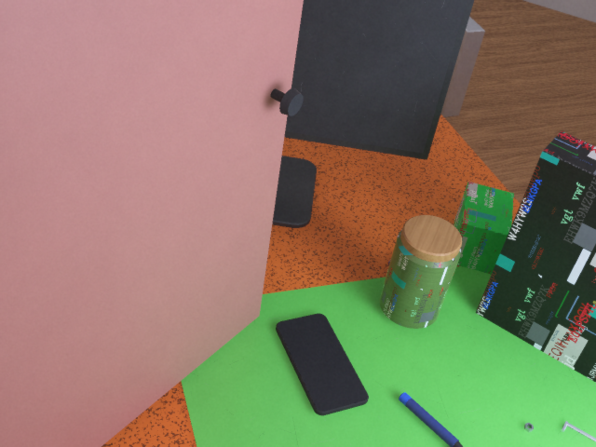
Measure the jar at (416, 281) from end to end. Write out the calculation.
Actual size ≈ 15.4 cm
Endpoints: (402, 325), (438, 217)
Size in the image = √((438 − 402)² + (325 − 217)²) = 114 px
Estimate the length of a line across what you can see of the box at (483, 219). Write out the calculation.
Actual size ≈ 12.7 cm
Endpoints: (470, 268), (492, 188)
Size in the image = √((492 − 470)² + (268 − 188)²) = 83 px
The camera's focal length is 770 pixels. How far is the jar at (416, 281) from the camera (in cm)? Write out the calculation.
Distance from the camera = focal length × actual size / size in the image = 770 × 15.4 / 114 = 104.0 cm
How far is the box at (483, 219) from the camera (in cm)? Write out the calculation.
Distance from the camera = focal length × actual size / size in the image = 770 × 12.7 / 83 = 117.8 cm
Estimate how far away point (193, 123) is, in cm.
68.0
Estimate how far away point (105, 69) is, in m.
0.560
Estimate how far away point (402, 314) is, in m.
1.017
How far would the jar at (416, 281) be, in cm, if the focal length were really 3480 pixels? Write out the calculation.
Distance from the camera = focal length × actual size / size in the image = 3480 × 15.4 / 114 = 470.1 cm
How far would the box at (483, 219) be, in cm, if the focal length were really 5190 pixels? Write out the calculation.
Distance from the camera = focal length × actual size / size in the image = 5190 × 12.7 / 83 = 794.1 cm
